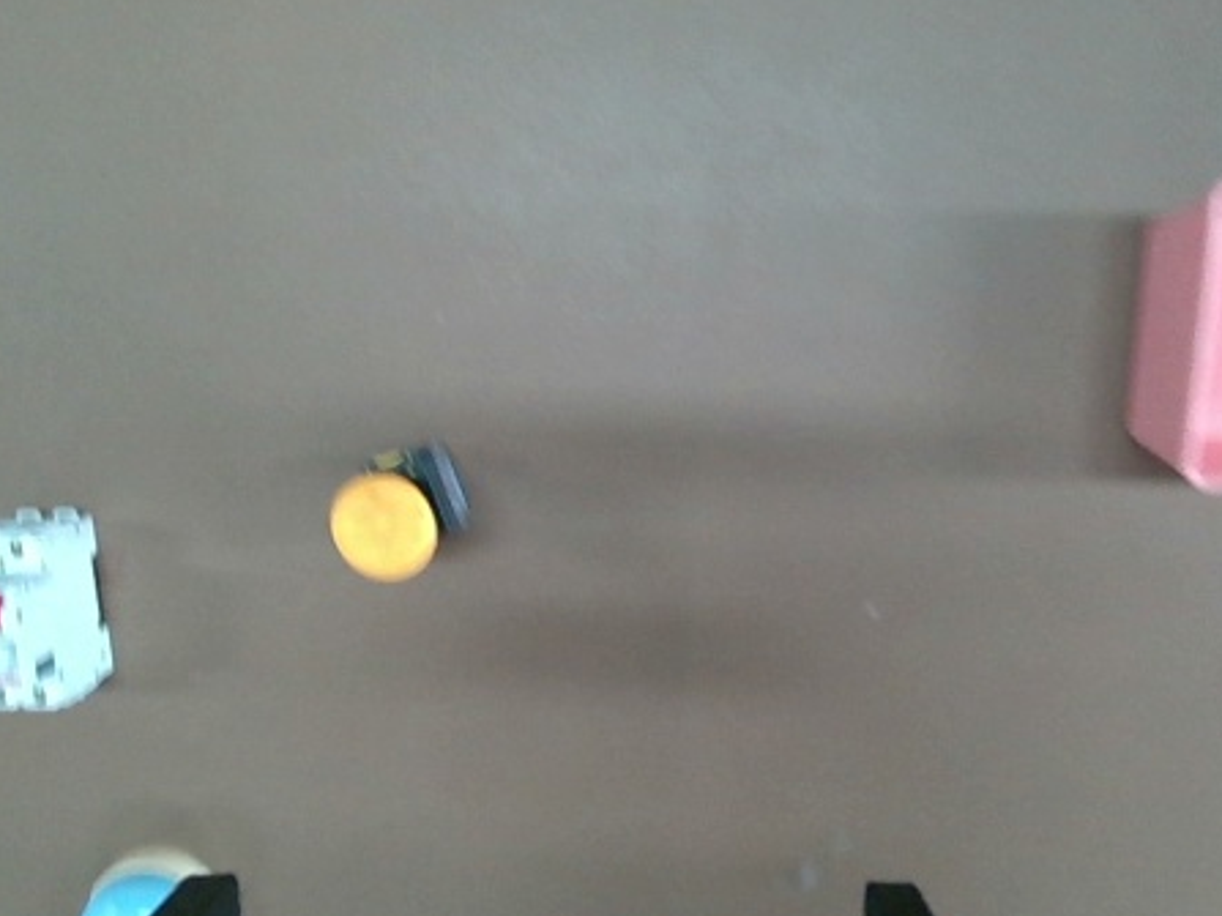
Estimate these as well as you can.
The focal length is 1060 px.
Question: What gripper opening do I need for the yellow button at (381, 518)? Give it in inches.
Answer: 1.5

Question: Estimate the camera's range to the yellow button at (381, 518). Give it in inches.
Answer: 15.3

